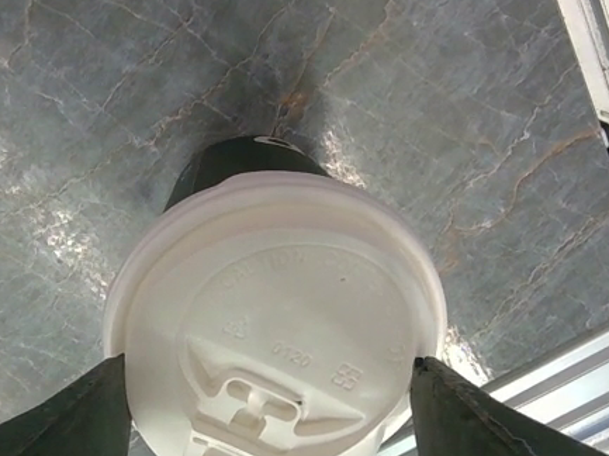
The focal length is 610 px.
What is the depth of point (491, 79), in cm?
23.7
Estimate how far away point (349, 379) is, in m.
0.151
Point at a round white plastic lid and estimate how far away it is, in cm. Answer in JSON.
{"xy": [274, 314], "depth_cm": 14.2}
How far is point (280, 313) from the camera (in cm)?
14.2
